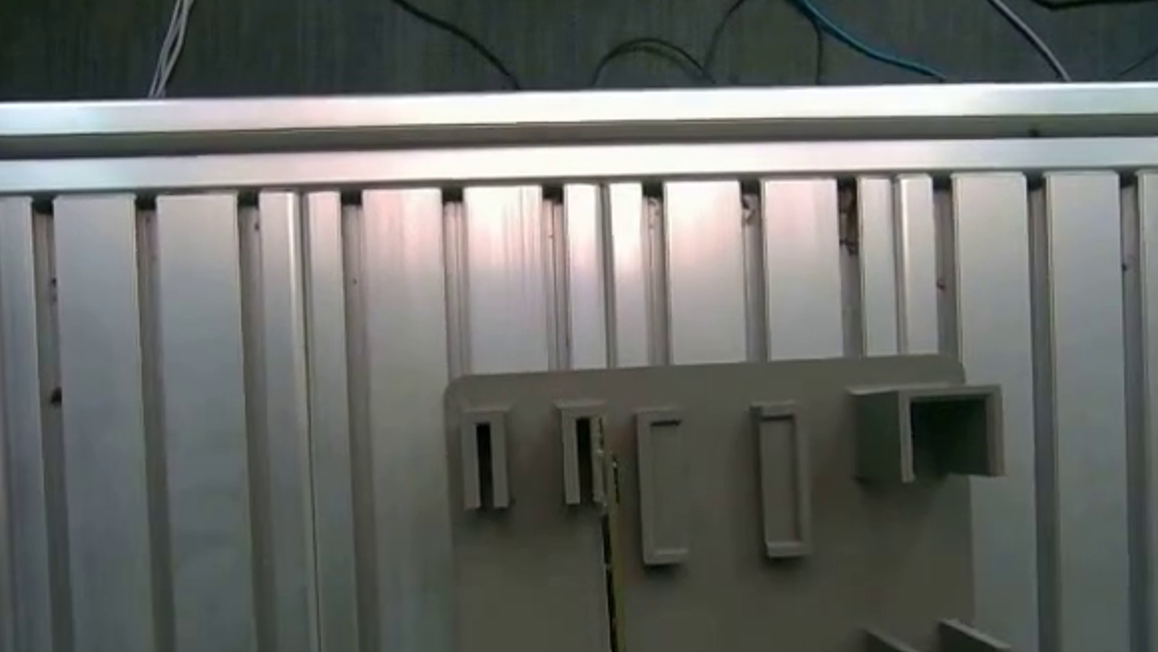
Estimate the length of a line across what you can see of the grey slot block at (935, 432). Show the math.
Real span ≈ 5.0 cm
Edges: (856, 436), (1001, 429)
Span in the image = √((1001 − 856)² + (436 − 429)²) = 145 px
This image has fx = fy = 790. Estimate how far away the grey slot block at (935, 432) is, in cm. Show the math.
Depth = focal length × real span / span in the image = 790 × 5.0 / 145 = 27.2 cm
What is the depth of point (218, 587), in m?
0.308
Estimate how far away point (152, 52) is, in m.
1.116
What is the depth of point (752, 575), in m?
0.310
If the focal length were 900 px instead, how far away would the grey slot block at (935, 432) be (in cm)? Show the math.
Depth = focal length × real span / span in the image = 900 × 5.0 / 145 = 31.0 cm
